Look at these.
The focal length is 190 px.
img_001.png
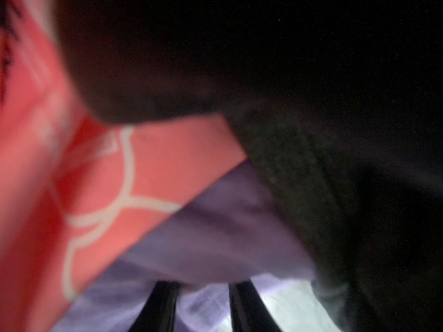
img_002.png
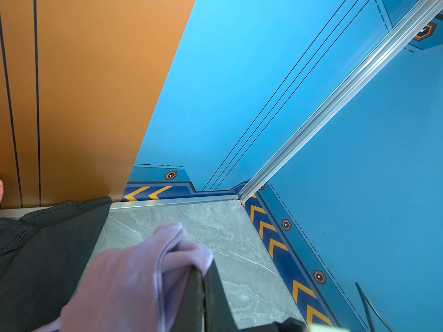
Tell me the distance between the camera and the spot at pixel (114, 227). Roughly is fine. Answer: Approximately 513 mm.
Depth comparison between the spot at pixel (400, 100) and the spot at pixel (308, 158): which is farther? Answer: The spot at pixel (308, 158).
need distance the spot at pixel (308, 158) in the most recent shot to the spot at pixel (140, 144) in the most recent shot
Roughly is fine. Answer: Approximately 636 mm.
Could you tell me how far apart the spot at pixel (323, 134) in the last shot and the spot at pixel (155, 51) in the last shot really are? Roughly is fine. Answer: Approximately 654 mm.
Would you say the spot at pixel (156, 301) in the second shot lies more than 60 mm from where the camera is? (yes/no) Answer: Yes.
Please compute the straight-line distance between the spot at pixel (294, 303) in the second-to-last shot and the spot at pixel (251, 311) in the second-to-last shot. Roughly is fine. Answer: Approximately 79 mm.
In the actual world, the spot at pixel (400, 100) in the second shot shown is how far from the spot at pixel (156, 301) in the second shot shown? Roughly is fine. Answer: Approximately 779 mm.
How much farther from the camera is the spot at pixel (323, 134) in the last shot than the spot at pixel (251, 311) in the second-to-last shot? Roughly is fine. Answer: 672 mm.
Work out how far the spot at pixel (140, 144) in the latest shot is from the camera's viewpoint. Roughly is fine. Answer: Approximately 463 mm.
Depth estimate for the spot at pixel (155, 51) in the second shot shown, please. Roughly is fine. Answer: Approximately 326 mm.
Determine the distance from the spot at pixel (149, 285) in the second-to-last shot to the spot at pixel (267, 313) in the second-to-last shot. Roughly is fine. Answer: Approximately 46 mm.
